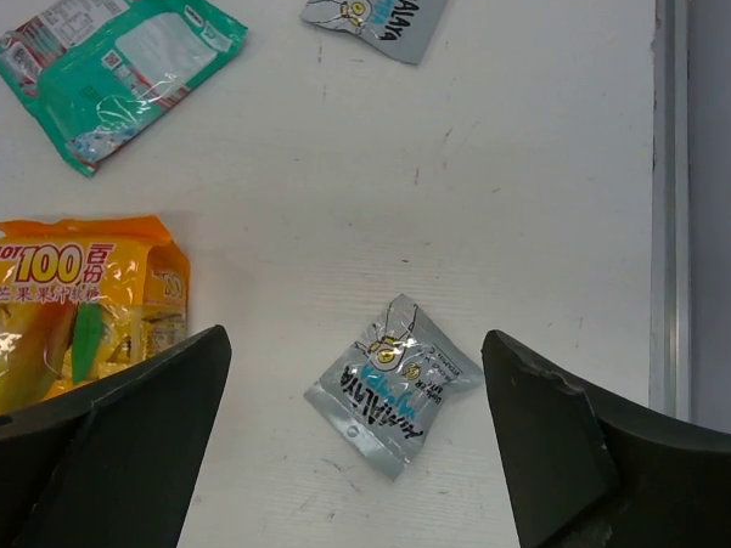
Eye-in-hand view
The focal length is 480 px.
Q1. Guess how far pixel (144,453) is from the lens. Round it. Write numbers in words.
A1. ten centimetres

Q2. Estimate how far pixel (83,207) lies from pixel (699,410) in the physical scene. Round it. Write numbers in words.
A2. fifty-one centimetres

Q3. Which has the larger depth value, pixel (552,497) or pixel (466,514)?
A3. pixel (466,514)

Q4. Can you estimate how far pixel (552,497) is from pixel (633,218)? Round it. Write numbers in words.
A4. thirty-four centimetres

Q5. Please give distance of pixel (681,205) from pixel (144,453). Round it. Write numbers in words.
A5. forty-two centimetres

Q6. What depth would a depth sensor at the camera report for pixel (83,207)? Round it. Write numbers in words.
A6. thirty-nine centimetres

